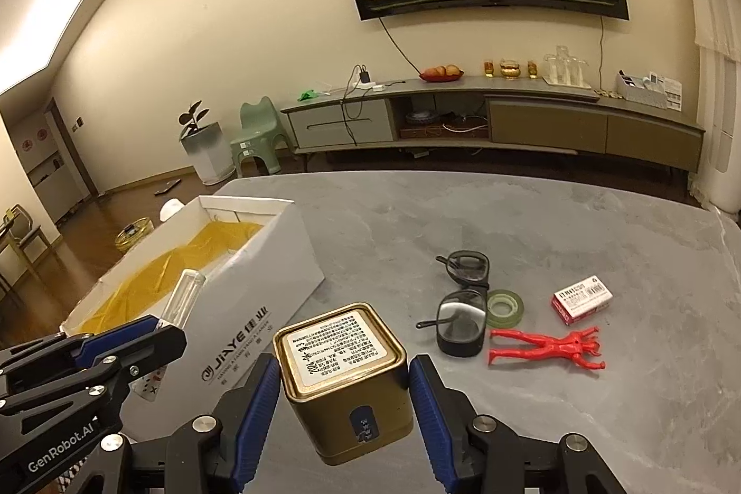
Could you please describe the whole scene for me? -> A gripper with blue-padded jaws is holding a gold tin above a grey marbled table, with a white box lined with yellowish-brown material to the left. On the table to the right are a pair of dark glasses, a roll of green tape, a small red-and-white box and a red toy figure. In the background there is a low TV cabinet with various items on it, a green chair and a potted plant.
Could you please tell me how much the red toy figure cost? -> Sorry, I can't tell its price.
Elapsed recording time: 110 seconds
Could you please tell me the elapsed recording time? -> The elapsed recording time is 110 seconds.
Before I do anything, I need to know how wide the gold tin seen at (350, 385) is. [mm] Answer in JSON. -> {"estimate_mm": 44}
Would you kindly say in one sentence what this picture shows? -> The picture shows a robotic gripper holding a gold tin over a grey table with several small objects on it, in a living room.
